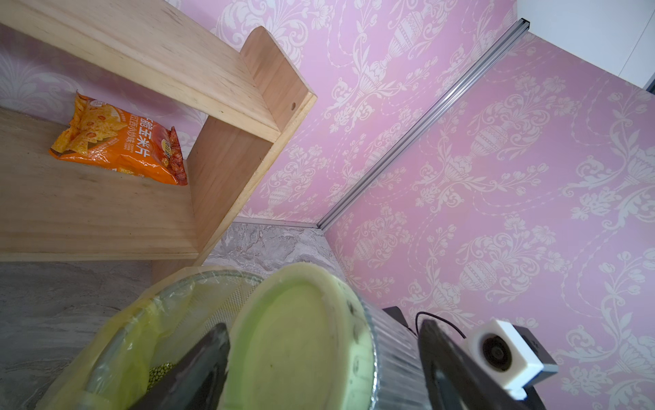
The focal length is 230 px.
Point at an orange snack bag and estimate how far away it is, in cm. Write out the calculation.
Position in the image: (110, 138)
Opposite edges: (117, 171), (136, 115)
Span in the image = √((136 - 117)² + (171 - 115)²) = 59 px
Physical span ≈ 8.6 cm
Depth = focal length × physical span / span in the image = 230 × 8.6 / 59 = 33.5 cm
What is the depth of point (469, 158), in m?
0.75
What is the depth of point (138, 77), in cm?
16.2
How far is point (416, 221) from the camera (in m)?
0.83
